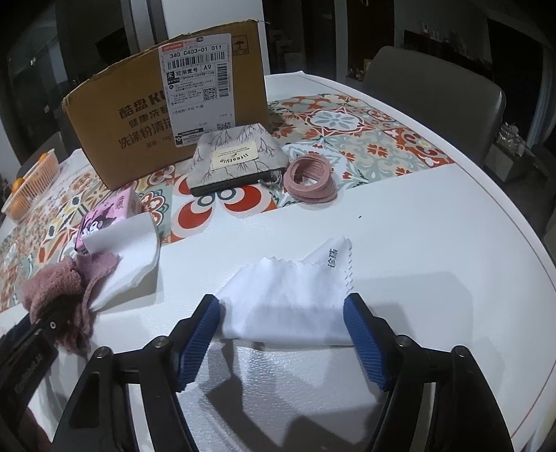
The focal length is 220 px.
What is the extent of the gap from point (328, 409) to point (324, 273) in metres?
0.078

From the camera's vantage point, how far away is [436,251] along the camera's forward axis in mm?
136

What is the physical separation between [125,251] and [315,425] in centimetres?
18.8

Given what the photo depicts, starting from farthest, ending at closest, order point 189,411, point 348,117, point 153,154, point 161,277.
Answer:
point 348,117 > point 153,154 > point 161,277 > point 189,411

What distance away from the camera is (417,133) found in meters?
0.262

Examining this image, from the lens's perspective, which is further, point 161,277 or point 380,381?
point 161,277

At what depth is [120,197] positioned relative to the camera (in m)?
0.171

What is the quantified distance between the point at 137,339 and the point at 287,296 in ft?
0.350

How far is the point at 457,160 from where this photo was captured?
212 millimetres

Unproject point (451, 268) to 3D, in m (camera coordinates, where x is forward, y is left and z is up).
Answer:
(0.125, -0.128, -0.030)

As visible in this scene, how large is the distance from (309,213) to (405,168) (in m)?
0.128

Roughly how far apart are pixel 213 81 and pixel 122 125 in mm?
112

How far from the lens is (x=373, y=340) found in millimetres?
72

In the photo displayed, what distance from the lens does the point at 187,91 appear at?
7.43 inches

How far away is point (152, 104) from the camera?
182mm

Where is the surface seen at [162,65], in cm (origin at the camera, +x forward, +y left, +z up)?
(15.6, 11.6, 16.3)

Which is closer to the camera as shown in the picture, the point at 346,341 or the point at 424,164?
the point at 346,341

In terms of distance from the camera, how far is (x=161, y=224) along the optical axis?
18.0cm

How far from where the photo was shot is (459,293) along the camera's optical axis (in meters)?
0.111

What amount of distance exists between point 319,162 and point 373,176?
0.056m

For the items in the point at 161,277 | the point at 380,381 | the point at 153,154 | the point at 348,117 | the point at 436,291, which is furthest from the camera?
the point at 348,117

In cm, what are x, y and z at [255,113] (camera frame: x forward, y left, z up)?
(23.7, 2.7, 13.3)

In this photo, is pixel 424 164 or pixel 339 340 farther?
pixel 424 164
